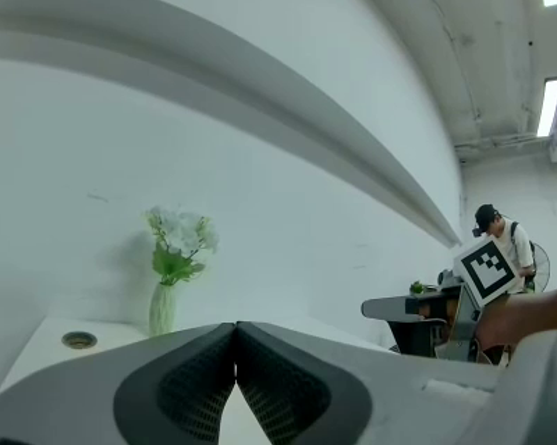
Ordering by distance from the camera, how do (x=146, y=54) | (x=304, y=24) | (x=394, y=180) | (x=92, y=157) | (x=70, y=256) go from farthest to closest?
(x=394, y=180), (x=304, y=24), (x=146, y=54), (x=92, y=157), (x=70, y=256)

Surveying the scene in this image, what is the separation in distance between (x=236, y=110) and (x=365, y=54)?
2.690 ft

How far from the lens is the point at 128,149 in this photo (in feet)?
1.359

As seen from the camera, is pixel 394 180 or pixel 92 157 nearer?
pixel 92 157

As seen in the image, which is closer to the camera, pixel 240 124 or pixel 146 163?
pixel 146 163

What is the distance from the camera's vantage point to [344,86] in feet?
2.346

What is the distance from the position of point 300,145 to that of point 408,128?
887 mm

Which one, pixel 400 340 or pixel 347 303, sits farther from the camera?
pixel 347 303

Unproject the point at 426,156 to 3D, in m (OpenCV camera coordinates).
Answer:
(1.143, -0.483, 1.446)

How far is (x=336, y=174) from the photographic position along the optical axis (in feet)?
3.057

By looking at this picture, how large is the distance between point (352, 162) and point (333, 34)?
1.954ft

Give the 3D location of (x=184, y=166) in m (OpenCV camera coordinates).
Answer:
(-0.247, -0.151, 0.508)

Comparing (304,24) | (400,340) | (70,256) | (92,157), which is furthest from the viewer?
(304,24)

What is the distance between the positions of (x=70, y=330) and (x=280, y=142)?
0.812 metres

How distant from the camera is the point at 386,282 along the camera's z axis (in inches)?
51.69

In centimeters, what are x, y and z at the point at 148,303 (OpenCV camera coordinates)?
(-31.5, 20.9, 44.1)

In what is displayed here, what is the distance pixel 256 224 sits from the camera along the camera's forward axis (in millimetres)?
655

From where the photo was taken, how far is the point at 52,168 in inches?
11.74

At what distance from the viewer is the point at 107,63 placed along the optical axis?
1.175ft

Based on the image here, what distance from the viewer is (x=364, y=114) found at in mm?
796

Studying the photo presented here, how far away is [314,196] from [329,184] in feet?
0.397

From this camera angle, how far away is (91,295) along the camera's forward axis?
35.7cm

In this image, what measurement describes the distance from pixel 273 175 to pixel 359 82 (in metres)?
0.592
